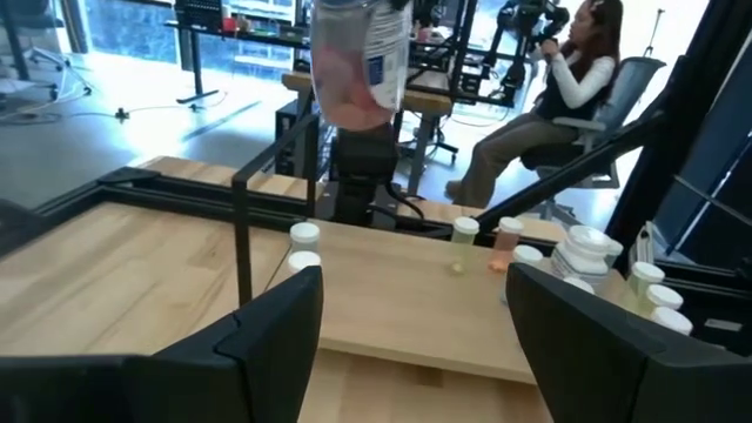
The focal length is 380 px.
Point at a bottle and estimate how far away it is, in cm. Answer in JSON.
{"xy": [510, 225], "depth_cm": 41.5}
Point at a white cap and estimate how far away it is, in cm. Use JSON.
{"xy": [675, 319], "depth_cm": 30.3}
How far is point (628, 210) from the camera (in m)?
0.468
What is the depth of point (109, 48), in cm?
411.2
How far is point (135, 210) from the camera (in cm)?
53.6
